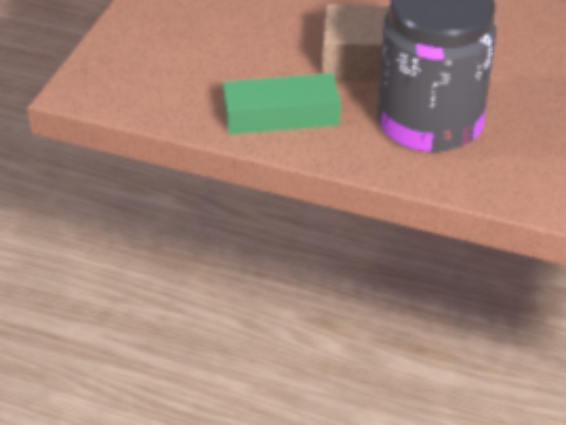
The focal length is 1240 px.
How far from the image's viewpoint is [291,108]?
0.909 metres

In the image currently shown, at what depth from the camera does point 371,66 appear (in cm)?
95.6

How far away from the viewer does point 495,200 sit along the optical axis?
2.851ft

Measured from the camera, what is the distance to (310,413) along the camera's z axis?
1604 mm

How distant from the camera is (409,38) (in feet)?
2.763

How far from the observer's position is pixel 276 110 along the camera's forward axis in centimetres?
90.9

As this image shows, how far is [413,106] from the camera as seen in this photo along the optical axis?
2.865 feet
